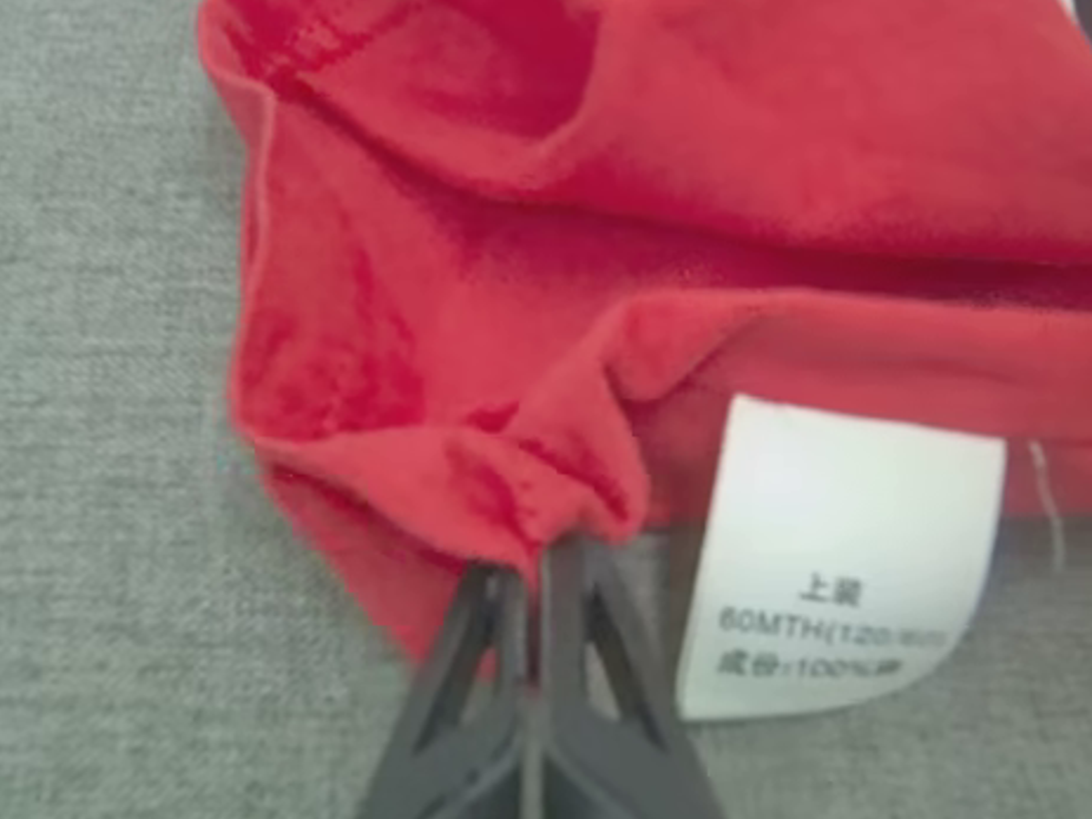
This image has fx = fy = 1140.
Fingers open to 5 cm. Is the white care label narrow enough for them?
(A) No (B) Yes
B
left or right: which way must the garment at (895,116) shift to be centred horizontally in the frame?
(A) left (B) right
A
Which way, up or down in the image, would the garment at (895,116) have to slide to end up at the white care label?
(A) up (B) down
B
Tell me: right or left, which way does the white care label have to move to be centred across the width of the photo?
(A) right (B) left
B
